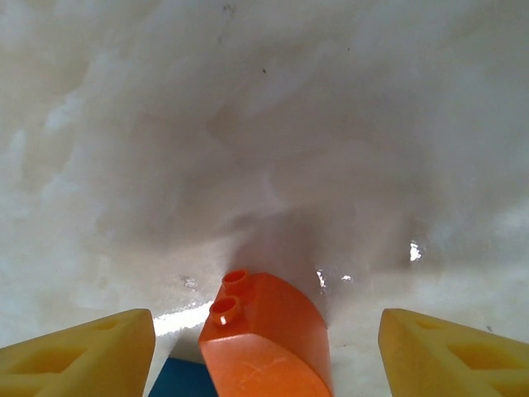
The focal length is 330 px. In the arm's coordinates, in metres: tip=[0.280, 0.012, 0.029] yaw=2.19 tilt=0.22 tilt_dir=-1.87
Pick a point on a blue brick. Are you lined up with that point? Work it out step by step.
Blue brick: pixel (183, 380)
Going straight down, the gripper lands at: (266, 324)
Offset right in the picture ≈ -0.033 m
Offset up in the picture ≈ -0.038 m
Picture right, in the arm's axes = (cos(yaw), sin(yaw)) = (cos(2.19), sin(2.19)) = (-0.580, 0.814)
Picture up, in the arm's axes = (-sin(yaw), cos(yaw)) = (-0.814, -0.580)
Move = offset right · picture right + offset up · picture up = -0.033 · (-0.580, 0.814) + (-0.038) · (-0.814, -0.580) = (0.050, -0.005) m
New position = tip + move = (0.280, 0.012) + (0.050, -0.005) = (0.330, 0.007) m
Length of the move = √(0.050² + (-0.005)²) = 0.050 m
Lined up (within 0.02 m)? 0.050 ≥ 0.02, so no
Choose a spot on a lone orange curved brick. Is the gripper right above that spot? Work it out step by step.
Lone orange curved brick: pixel (269, 339)
Going straight down, the gripper lands at: (266, 324)
Offset right in the picture ≈ 0.001 m
Offset up in the picture ≈ 0.002 m
Picture right, in the arm's axes = (cos(yaw), sin(yaw)) = (cos(2.19), sin(2.19)) = (-0.580, 0.814)
Picture up, in the arm's axes = (-sin(yaw), cos(yaw)) = (-0.814, -0.580)
Move = offset right · picture right + offset up · picture up = 0.001 · (-0.580, 0.814) + 0.002 · (-0.814, -0.580) = (-0.002, 0.000) m
New position = tip + move = (0.280, 0.012) + (-0.002, 0.000) = (0.278, 0.012) m
Length of the move = √((-0.002)² + 0.000²) = 0.002 m
Lined up (within 0.02 m)? 0.002 < 0.02, so yes
